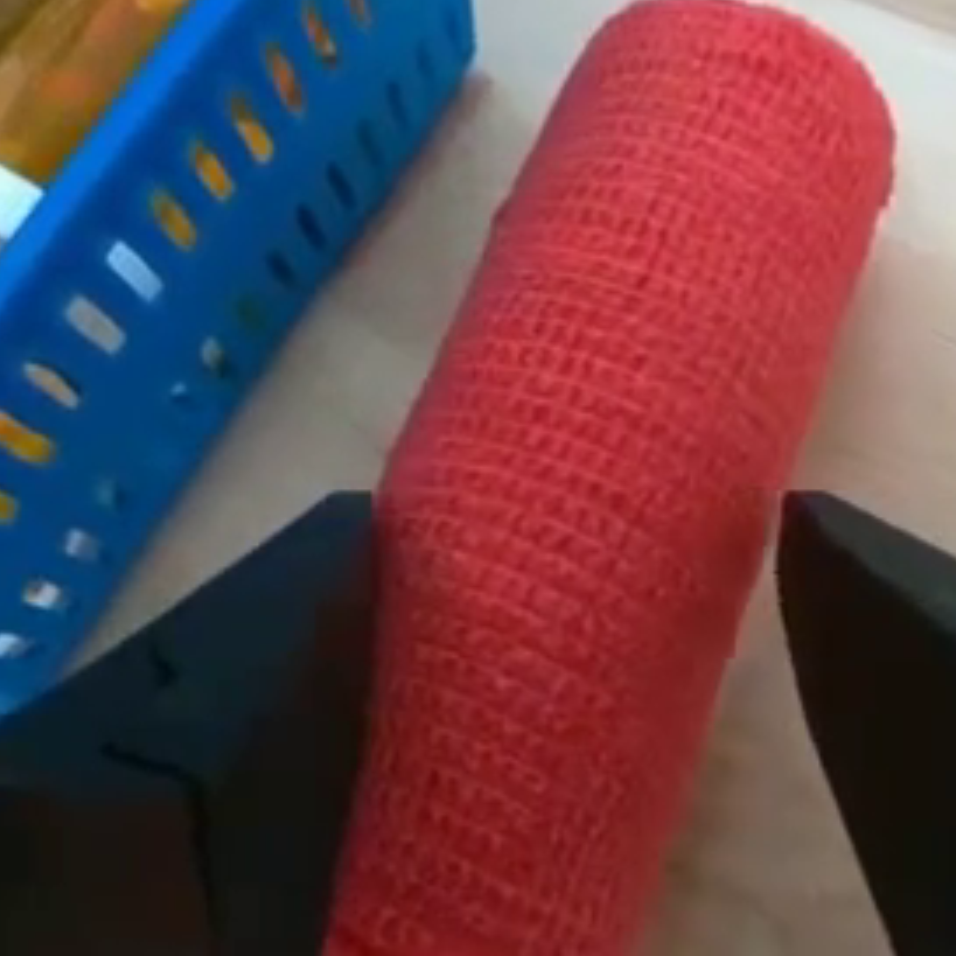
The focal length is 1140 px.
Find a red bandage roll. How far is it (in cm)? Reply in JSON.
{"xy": [611, 411], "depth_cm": 10.1}
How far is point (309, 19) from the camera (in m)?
0.132
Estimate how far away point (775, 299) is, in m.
0.109
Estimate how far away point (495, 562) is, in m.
0.096
